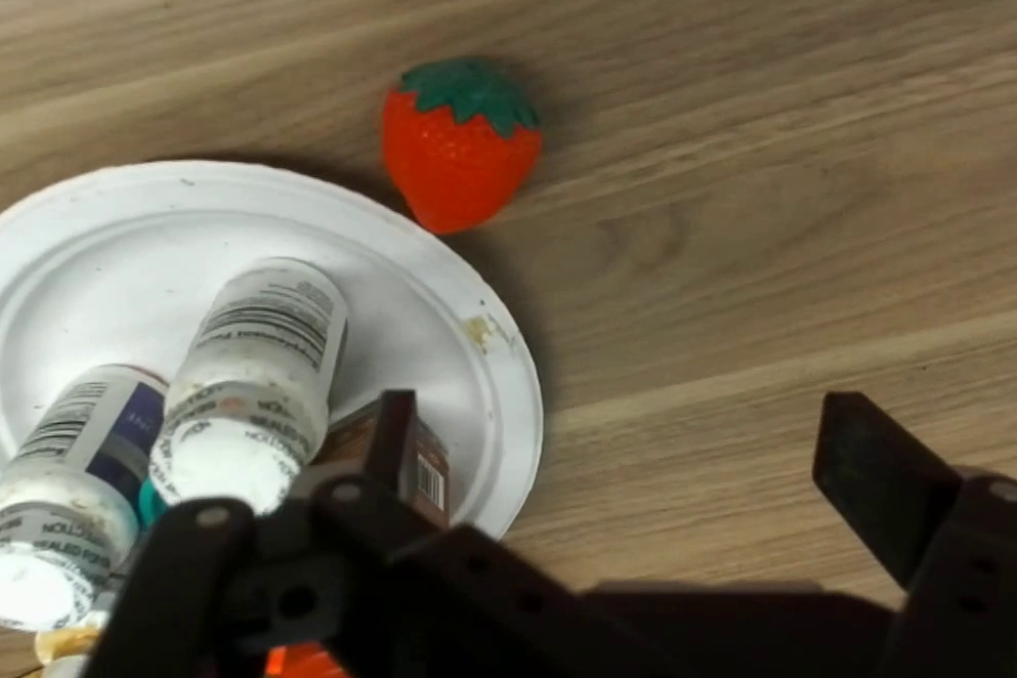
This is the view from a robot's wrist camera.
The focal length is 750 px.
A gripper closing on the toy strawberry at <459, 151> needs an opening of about 4 cm.
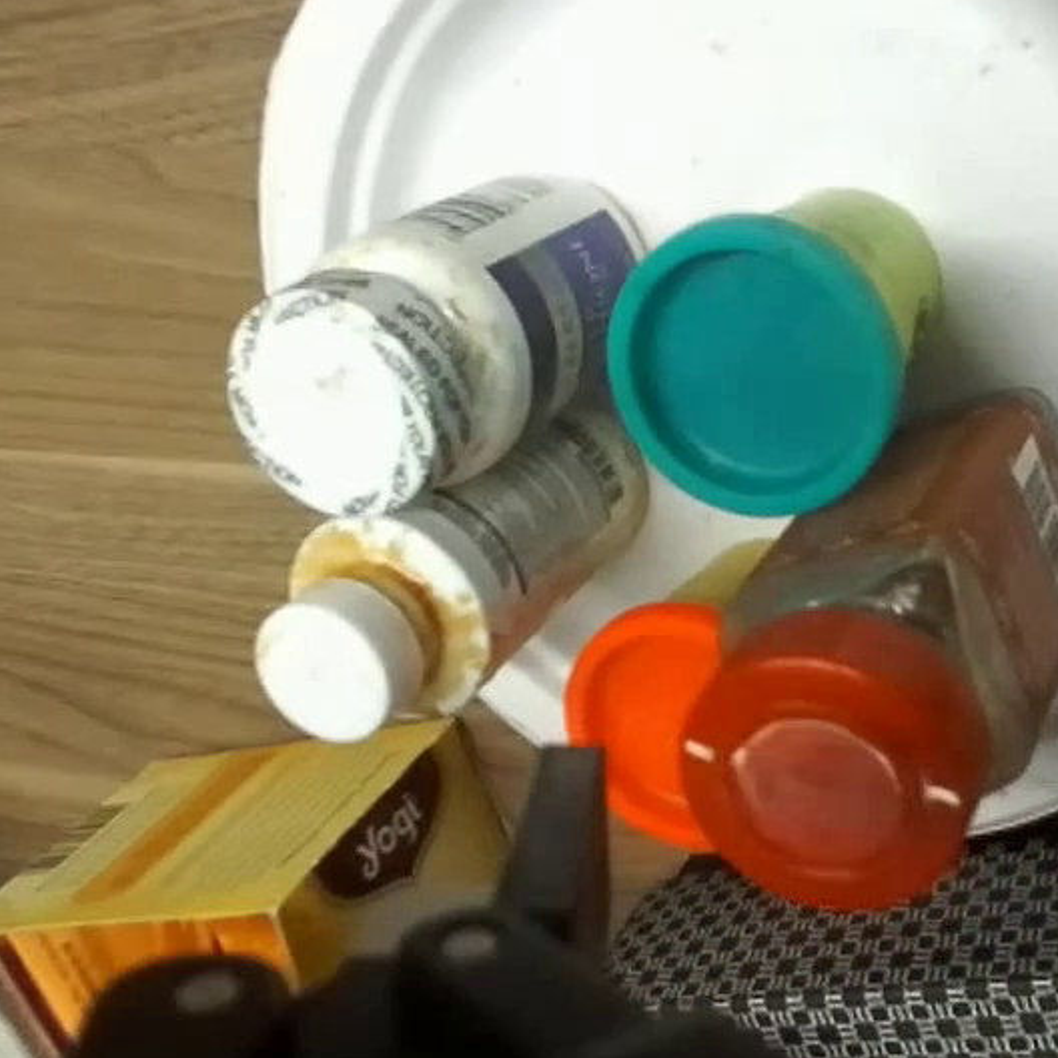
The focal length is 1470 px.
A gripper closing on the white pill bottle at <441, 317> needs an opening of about 4 cm.
